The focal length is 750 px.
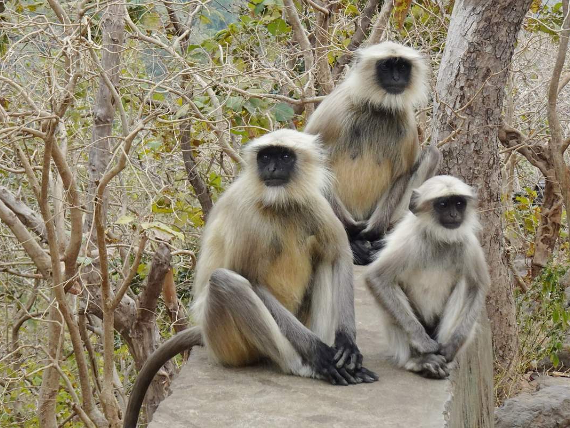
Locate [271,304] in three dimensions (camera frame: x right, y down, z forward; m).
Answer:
(-0.06, 0.40, 3.36)

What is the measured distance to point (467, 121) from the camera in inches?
218

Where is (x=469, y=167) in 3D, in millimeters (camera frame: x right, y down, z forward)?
(1376, -344, 5607)

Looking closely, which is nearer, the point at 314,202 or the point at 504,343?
the point at 314,202

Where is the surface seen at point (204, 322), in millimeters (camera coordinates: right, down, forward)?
(-358, 479, 3340)

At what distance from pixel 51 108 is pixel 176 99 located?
161 cm

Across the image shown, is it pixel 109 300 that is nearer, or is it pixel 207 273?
pixel 207 273

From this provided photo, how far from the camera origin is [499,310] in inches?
242

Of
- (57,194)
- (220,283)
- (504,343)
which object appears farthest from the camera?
(504,343)

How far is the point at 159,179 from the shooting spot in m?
6.79

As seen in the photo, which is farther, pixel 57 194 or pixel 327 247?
pixel 57 194

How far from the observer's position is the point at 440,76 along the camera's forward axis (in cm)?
562

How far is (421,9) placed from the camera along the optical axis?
726cm

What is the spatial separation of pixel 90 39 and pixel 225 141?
67.5 inches

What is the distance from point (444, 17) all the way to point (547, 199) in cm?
214

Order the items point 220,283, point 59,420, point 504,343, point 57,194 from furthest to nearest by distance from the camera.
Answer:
point 59,420 > point 504,343 > point 57,194 > point 220,283

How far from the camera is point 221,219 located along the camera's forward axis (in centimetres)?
353

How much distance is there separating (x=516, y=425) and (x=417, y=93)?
223 centimetres

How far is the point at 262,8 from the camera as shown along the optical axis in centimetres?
607

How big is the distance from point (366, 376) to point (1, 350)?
4250 millimetres

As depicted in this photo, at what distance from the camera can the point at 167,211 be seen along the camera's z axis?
18.1 feet

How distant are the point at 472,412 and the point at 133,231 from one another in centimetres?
301

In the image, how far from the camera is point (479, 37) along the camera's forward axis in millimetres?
5391
